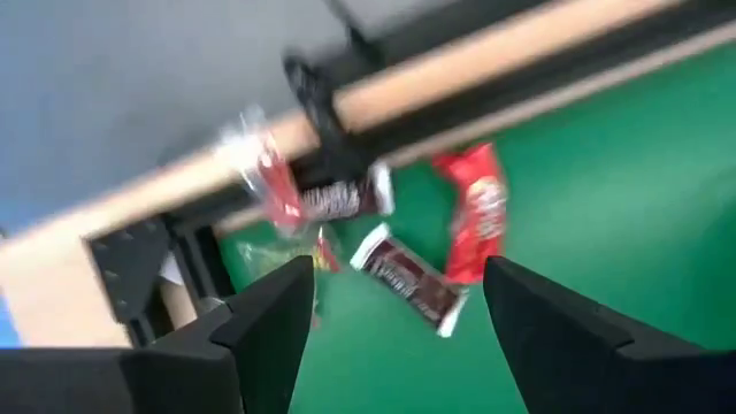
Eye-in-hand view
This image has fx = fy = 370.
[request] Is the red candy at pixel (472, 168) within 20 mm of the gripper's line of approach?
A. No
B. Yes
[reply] A
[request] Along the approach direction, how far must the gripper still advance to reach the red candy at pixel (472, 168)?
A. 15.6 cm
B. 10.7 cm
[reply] B
